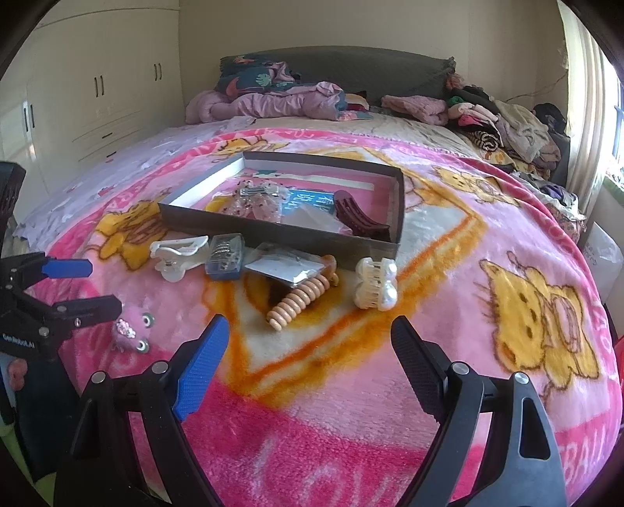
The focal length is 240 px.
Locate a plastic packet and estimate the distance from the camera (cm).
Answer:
(287, 267), 19.6 cm

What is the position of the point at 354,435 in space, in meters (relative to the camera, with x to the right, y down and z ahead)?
(0.028, 0.112, 0.118)

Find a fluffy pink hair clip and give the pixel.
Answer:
(127, 332)

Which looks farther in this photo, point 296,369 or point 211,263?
point 211,263

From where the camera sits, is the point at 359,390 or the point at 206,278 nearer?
the point at 359,390

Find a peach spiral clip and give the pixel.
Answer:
[298, 304]

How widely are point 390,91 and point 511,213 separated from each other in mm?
1741

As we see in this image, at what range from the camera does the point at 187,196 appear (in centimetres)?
32.1

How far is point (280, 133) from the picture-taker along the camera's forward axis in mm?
666

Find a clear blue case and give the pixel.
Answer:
[226,257]

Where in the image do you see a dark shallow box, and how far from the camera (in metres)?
(273,232), 0.228 metres

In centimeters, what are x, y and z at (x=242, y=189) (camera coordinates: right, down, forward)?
(-8.4, -8.2, 28.1)

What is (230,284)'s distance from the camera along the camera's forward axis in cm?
21.5

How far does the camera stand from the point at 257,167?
1.432 ft

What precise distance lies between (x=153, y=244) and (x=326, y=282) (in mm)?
193

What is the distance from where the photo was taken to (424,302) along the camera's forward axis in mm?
191

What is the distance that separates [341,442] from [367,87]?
6.967ft

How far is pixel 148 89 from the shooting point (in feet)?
5.315

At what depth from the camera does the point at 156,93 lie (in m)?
1.748

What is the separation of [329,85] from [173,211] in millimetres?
1239

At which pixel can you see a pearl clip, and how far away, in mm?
(376,282), 186 mm

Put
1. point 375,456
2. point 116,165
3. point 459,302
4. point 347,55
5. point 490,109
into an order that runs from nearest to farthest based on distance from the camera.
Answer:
point 375,456 → point 459,302 → point 116,165 → point 490,109 → point 347,55

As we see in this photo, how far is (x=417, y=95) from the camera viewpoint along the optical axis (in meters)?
1.449
